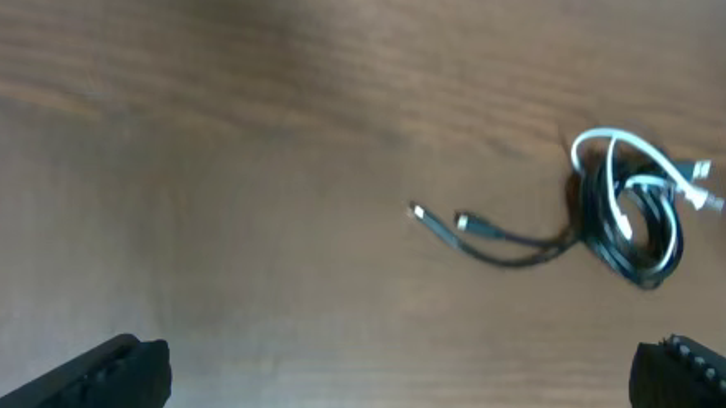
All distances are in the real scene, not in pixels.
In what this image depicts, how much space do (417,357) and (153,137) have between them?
0.202 metres

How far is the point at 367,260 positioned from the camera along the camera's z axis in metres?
0.334

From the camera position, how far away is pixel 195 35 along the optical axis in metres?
0.325

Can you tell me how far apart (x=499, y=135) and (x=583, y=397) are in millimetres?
191

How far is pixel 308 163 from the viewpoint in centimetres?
33.3

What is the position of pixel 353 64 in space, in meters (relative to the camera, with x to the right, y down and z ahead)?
(-0.006, -0.092, 0.353)

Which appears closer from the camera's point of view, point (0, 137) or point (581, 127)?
point (0, 137)

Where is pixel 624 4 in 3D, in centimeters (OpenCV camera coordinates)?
(22.9, -17.5, 44.2)

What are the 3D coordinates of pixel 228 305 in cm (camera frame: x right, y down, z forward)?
(-7.4, 5.6, 30.6)

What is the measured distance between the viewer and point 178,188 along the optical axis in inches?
12.12

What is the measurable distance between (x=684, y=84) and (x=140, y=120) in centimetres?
43.6

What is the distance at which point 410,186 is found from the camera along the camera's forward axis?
351 mm

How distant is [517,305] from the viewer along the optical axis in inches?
14.17

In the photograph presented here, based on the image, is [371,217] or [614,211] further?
[614,211]

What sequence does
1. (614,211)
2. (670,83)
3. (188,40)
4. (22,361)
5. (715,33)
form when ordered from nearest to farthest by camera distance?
(22,361), (188,40), (614,211), (670,83), (715,33)

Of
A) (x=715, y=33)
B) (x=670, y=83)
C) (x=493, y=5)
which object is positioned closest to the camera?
(x=493, y=5)

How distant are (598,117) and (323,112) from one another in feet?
0.732

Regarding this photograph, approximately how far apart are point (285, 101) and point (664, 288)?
317 mm

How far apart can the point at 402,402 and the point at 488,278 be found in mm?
96

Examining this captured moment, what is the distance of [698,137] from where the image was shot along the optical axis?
442 millimetres

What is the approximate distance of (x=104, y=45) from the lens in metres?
0.308

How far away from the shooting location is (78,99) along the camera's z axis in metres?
0.300

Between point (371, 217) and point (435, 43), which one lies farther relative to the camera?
point (435, 43)
